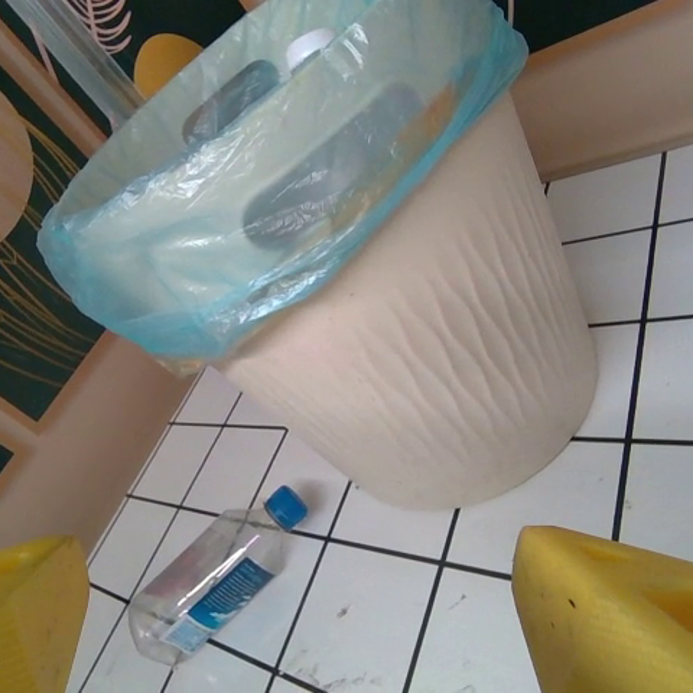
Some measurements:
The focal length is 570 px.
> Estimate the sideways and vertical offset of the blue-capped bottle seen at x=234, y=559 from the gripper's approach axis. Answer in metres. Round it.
You'd move 0.04 metres left and 0.26 metres down.
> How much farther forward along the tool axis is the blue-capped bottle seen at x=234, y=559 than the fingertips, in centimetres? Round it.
25 centimetres.
